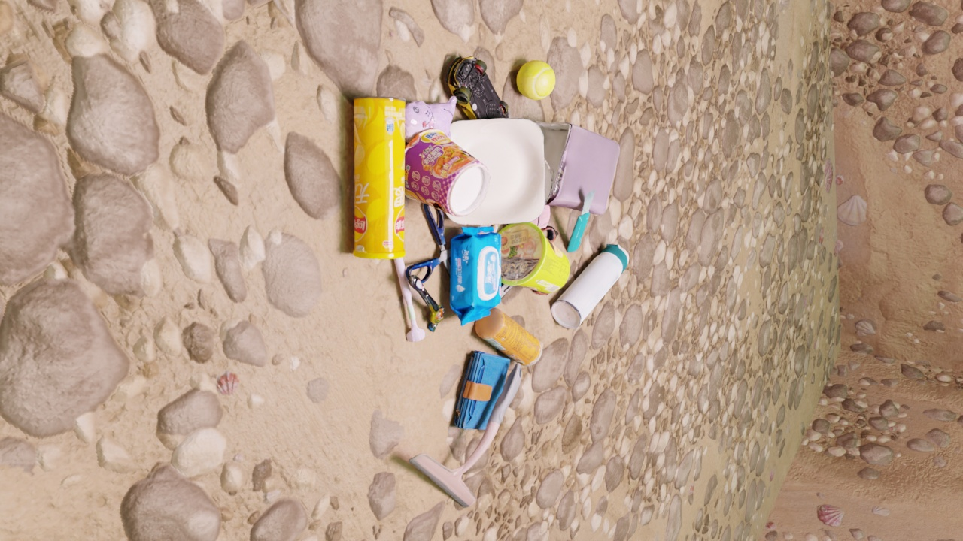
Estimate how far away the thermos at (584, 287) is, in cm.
140.3
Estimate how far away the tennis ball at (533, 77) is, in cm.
116.7
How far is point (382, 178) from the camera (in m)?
0.895
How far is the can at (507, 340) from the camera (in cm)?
121.4
